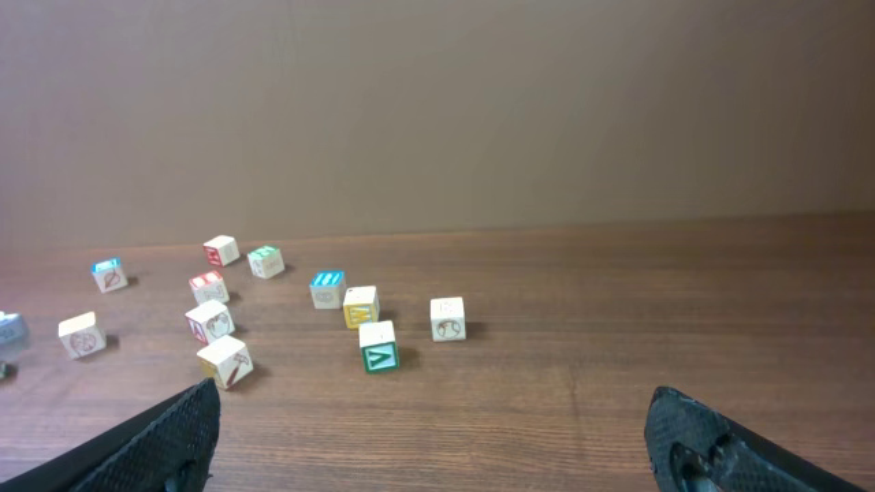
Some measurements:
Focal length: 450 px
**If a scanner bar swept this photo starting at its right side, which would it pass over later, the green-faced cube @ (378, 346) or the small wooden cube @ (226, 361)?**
the small wooden cube

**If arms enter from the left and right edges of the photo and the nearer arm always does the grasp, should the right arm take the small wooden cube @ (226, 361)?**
no

